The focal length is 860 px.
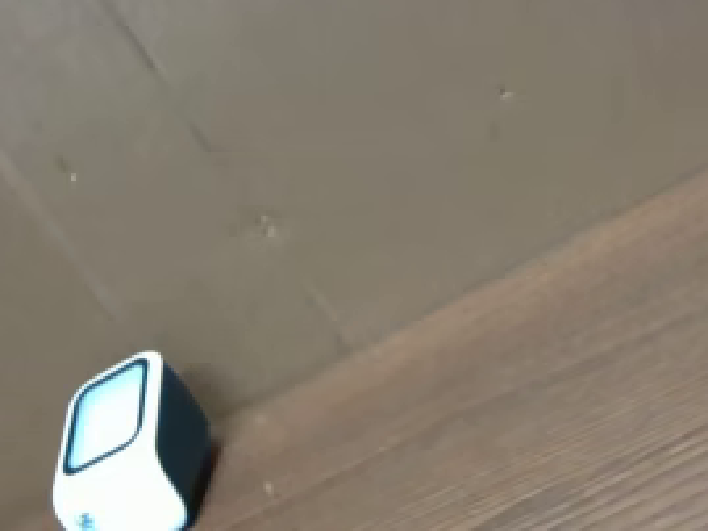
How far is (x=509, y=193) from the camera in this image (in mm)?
603

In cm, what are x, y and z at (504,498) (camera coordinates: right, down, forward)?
(7.3, 11.4, 40.7)

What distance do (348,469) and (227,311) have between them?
0.652 feet

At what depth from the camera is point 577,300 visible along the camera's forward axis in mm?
531

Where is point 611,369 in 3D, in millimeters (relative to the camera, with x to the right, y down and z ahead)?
(138, 56, 449)

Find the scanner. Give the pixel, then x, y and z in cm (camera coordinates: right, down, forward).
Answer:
(130, 461), at (-14.6, 12.9, 55.4)

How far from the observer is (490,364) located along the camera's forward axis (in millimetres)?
526

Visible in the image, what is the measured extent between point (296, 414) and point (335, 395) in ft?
0.114

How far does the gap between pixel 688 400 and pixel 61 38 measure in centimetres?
46.0

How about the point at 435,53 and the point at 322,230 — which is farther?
the point at 322,230

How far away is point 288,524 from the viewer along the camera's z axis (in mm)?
497

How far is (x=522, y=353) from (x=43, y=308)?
15.17 inches

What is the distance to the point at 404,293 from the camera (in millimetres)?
642

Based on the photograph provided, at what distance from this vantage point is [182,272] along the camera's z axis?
25.74 inches

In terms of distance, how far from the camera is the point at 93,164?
626 mm

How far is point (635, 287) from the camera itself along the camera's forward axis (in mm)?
508

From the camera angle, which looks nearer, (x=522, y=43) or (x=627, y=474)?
(x=627, y=474)

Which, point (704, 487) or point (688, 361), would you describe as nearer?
point (704, 487)

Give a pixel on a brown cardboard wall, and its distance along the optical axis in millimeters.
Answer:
(325, 95), 591 millimeters
